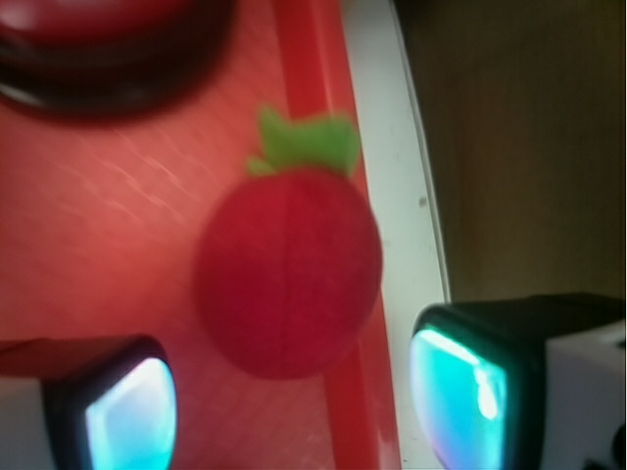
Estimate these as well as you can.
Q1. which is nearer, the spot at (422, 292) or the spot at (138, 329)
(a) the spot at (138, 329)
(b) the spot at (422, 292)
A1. (a)

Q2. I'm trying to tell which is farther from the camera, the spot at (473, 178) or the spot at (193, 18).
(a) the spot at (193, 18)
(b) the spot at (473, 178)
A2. (b)

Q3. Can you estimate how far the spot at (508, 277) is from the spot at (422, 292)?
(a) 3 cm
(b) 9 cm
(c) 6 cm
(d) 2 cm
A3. (a)

